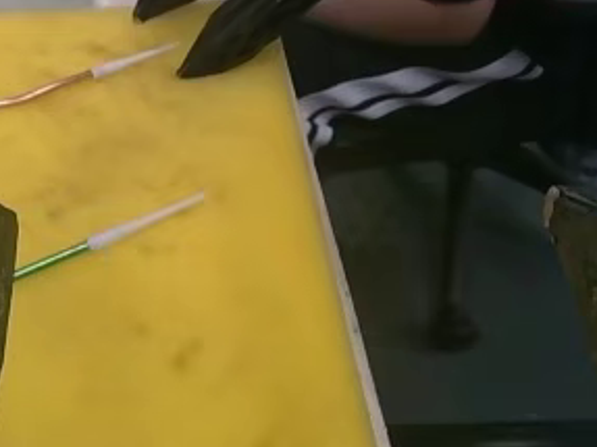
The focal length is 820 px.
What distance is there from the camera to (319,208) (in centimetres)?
29.6

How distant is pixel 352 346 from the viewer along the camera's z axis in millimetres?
253

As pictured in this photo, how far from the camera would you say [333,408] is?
0.771 ft

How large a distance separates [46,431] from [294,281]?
3.51 inches

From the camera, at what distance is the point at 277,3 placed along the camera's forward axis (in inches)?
13.10

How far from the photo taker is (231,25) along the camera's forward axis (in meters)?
0.34

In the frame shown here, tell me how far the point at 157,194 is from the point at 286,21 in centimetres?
10.1

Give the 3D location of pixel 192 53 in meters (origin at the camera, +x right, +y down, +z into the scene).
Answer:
(-0.045, -0.073, 0.347)

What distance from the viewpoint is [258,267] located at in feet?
0.89

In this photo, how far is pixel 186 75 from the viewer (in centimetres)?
34.5

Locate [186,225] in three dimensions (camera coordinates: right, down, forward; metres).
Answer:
(-0.038, 0.001, 0.282)

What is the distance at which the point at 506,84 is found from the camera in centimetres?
81.6

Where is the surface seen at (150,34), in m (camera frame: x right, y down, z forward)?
(-0.067, -0.087, 0.370)

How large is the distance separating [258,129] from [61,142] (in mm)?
77

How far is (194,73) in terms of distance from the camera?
345mm
